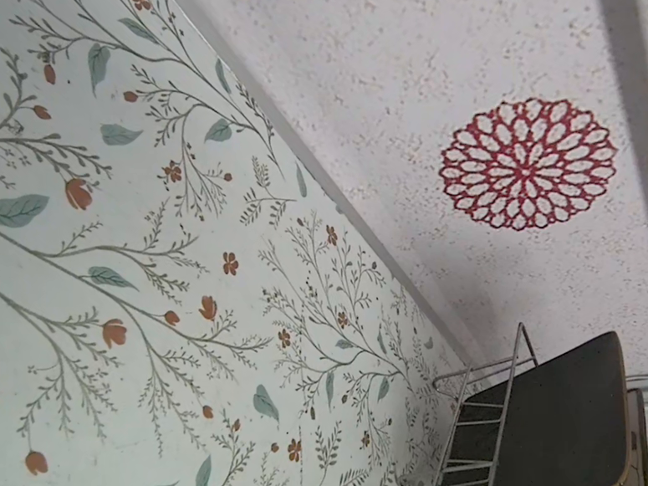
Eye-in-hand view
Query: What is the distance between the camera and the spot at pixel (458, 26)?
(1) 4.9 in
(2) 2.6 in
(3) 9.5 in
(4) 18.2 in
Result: 4
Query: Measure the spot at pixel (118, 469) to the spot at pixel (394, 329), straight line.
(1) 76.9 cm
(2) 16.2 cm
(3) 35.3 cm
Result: 3
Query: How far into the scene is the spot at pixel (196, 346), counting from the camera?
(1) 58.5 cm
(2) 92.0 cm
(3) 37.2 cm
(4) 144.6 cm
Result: 3
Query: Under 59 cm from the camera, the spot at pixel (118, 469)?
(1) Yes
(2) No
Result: 1
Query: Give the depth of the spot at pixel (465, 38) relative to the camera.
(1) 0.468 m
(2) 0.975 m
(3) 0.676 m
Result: 1
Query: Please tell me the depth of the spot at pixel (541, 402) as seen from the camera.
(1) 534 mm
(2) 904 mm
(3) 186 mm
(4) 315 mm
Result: 1
